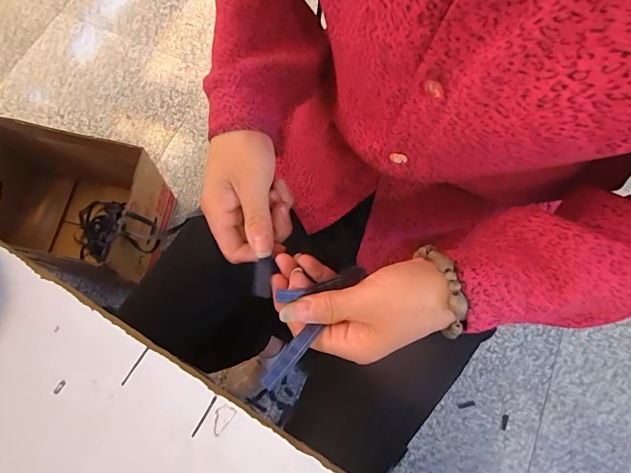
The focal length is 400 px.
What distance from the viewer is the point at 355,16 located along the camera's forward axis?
0.246m

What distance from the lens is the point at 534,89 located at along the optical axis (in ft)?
0.651

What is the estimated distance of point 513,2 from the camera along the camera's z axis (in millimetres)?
188

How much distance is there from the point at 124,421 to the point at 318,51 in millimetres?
324

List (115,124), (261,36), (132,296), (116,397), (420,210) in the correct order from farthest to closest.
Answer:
(115,124), (132,296), (420,210), (261,36), (116,397)

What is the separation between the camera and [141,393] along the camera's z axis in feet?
0.822

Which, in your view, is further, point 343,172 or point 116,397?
point 343,172

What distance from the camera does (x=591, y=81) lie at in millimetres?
182

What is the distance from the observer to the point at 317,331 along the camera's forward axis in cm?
27.1

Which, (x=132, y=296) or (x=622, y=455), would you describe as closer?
(x=132, y=296)

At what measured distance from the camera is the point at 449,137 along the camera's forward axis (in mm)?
253

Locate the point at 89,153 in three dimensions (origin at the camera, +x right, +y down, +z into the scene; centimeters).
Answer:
(-55.2, -20.1, 91.9)

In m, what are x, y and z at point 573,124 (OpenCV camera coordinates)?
(0.121, -0.053, 0.200)

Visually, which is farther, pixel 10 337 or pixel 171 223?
pixel 171 223

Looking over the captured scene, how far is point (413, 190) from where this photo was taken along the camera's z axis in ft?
1.277

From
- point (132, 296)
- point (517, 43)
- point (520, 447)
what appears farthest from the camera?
point (520, 447)

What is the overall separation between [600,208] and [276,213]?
0.707ft

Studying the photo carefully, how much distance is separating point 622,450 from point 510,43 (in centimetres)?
120.5

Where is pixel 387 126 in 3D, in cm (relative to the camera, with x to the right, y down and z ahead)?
(5.2, -8.1, 29.8)

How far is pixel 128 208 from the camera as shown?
0.804 metres

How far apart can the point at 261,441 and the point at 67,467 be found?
4.70 inches

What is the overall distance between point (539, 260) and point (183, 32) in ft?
4.510

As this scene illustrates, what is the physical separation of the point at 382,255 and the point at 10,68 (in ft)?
4.559
